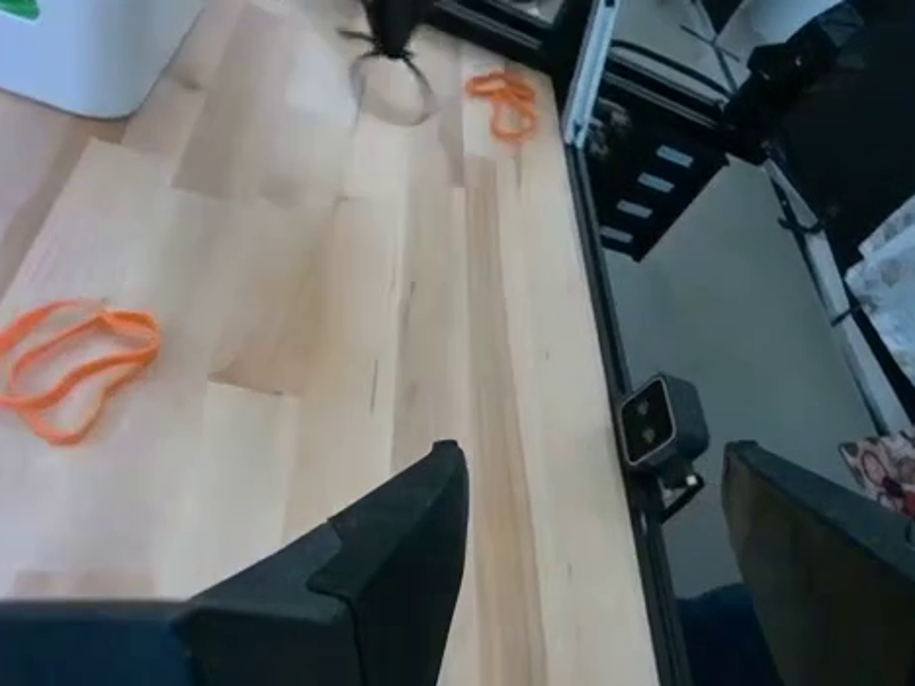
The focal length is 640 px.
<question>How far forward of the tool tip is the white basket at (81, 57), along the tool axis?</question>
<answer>26.0 cm</answer>
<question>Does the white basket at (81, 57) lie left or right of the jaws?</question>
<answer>Left</answer>
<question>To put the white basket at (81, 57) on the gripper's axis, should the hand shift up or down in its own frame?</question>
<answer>Up</answer>
